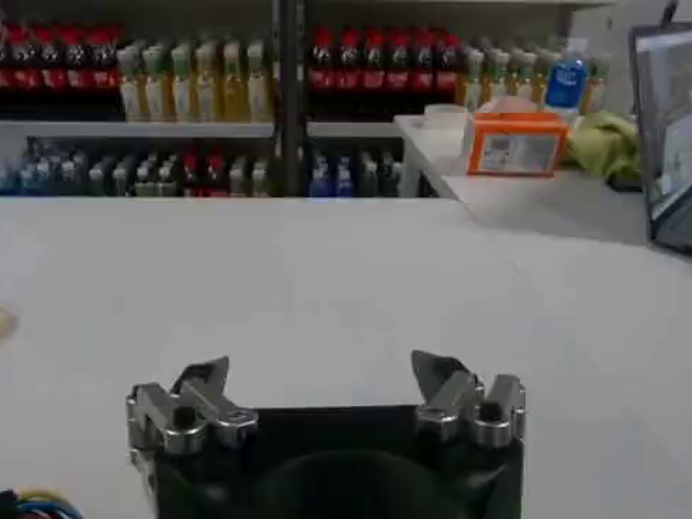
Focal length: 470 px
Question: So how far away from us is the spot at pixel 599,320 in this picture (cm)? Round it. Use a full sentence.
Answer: In this image, the depth of the spot at pixel 599,320 is roughly 46 centimeters.

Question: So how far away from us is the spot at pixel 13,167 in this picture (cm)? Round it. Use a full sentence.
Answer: In this image, the depth of the spot at pixel 13,167 is roughly 142 centimeters.

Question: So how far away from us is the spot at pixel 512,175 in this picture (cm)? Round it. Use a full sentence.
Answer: In this image, the depth of the spot at pixel 512,175 is roughly 82 centimeters.

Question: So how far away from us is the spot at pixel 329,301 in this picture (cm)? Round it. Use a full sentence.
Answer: In this image, the depth of the spot at pixel 329,301 is roughly 46 centimeters.

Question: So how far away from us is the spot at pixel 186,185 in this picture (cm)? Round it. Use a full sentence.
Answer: In this image, the depth of the spot at pixel 186,185 is roughly 141 centimeters.

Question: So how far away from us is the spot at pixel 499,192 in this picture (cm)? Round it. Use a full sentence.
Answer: In this image, the depth of the spot at pixel 499,192 is roughly 75 centimeters.

